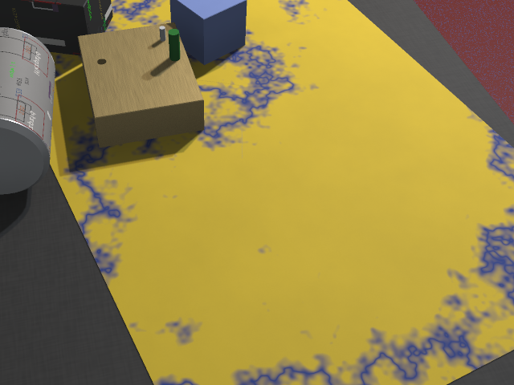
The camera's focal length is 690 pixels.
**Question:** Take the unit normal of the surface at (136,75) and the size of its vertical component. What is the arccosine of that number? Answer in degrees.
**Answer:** 0

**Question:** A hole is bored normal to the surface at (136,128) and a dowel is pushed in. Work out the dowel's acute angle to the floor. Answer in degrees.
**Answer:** 0

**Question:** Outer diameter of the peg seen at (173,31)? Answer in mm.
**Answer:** 9

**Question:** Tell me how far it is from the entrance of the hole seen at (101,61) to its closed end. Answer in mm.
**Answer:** 5

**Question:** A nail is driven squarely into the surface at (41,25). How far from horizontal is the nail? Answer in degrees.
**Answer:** 0

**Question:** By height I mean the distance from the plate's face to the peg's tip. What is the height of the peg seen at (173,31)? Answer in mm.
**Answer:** 25

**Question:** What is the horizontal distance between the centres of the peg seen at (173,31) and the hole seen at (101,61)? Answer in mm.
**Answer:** 59

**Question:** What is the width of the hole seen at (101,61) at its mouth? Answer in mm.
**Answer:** 8

